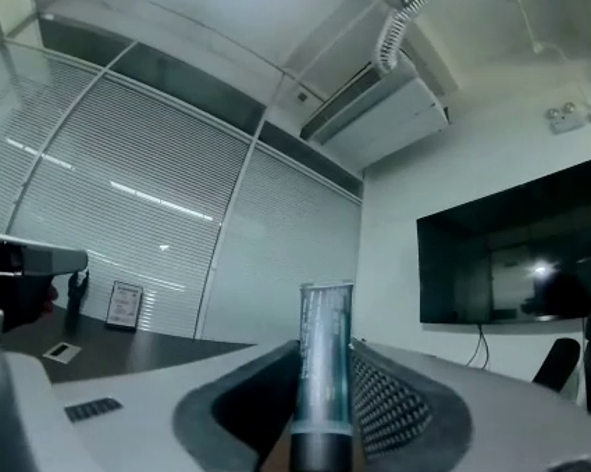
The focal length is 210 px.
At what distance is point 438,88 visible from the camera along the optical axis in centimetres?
148.1

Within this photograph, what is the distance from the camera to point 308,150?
1915mm

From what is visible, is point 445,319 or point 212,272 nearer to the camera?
point 445,319

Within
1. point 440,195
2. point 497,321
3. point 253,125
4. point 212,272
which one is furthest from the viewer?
point 253,125

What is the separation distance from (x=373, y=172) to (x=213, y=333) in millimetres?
2149

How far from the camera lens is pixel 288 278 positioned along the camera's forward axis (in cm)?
154.5

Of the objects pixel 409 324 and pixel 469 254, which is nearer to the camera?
pixel 469 254

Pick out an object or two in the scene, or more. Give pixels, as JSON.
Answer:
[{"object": "squeeze tube", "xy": [323, 356]}]

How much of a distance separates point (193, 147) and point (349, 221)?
1.478 metres

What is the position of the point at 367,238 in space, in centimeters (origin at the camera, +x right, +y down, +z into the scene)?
(70.0, 1.9, 195.5)

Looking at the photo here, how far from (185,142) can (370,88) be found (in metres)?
1.363

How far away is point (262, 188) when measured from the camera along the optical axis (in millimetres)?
1572

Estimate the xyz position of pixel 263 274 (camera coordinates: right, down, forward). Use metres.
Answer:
(-0.224, 0.264, 1.449)

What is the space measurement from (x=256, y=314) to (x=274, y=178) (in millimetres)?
1030

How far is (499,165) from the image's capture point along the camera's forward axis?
3.461 feet

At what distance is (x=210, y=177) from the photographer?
1379 millimetres

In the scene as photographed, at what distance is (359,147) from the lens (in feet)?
6.168

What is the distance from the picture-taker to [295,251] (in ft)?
5.319
